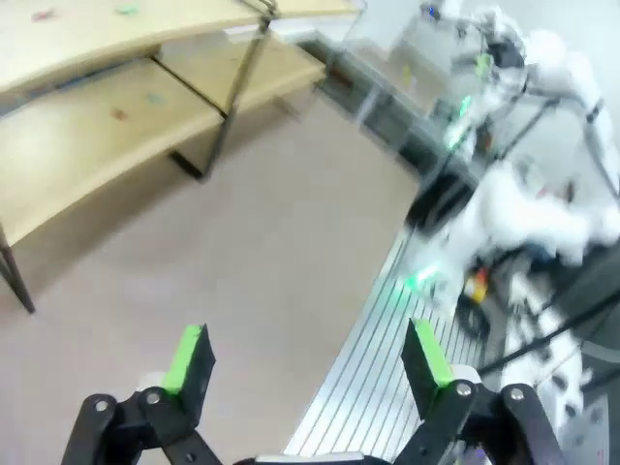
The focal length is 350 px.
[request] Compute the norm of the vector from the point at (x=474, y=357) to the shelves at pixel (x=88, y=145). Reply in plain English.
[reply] The distance from the point at (x=474, y=357) to the shelves at pixel (x=88, y=145) is 111 centimeters.
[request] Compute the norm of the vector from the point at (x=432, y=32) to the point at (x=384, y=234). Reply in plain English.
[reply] The distance from the point at (x=432, y=32) to the point at (x=384, y=234) is 262 centimeters.
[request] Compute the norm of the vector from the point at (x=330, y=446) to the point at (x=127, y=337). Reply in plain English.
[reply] The distance from the point at (x=330, y=446) to the point at (x=127, y=337) is 46 centimeters.
